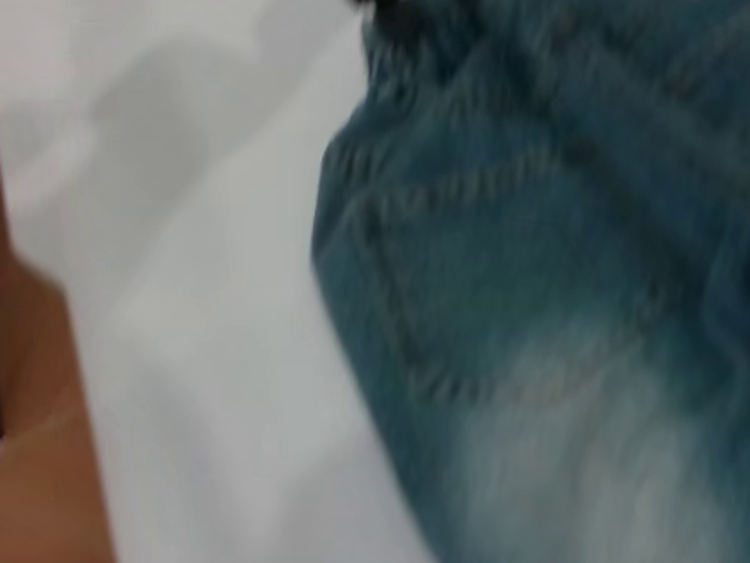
> If the gripper is at the image centre, which way, left or right, must it move in the image to get away from the back pocket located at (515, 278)?
left
> The back pocket should sit in the middle of the final image. Adding canvas is not allowed, only trimming: which side, left or right?
left
